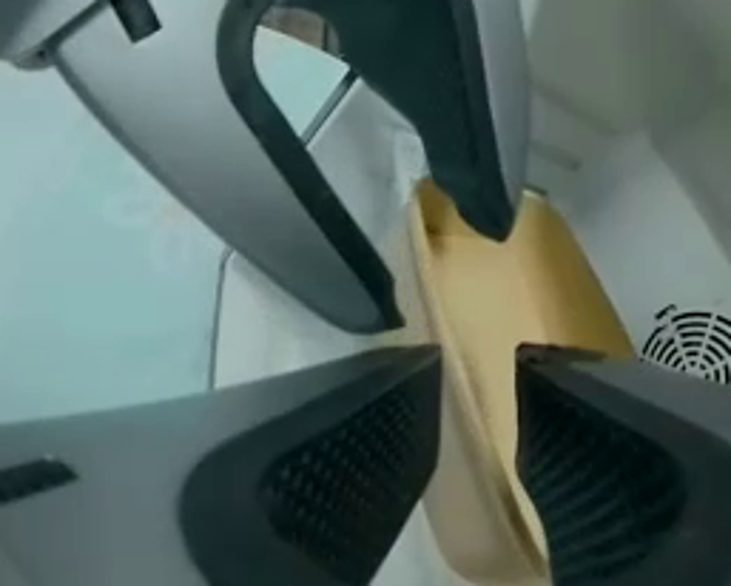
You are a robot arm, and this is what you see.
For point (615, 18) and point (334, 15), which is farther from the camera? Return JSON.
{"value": "point (615, 18)"}
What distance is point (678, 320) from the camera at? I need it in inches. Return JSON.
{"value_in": 9.3}
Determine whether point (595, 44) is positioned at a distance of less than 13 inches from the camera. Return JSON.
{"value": true}
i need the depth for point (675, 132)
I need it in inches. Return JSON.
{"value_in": 9.3}
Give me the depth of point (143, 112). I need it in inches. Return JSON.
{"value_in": 3.6}
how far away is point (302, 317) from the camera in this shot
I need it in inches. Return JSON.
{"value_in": 15.8}
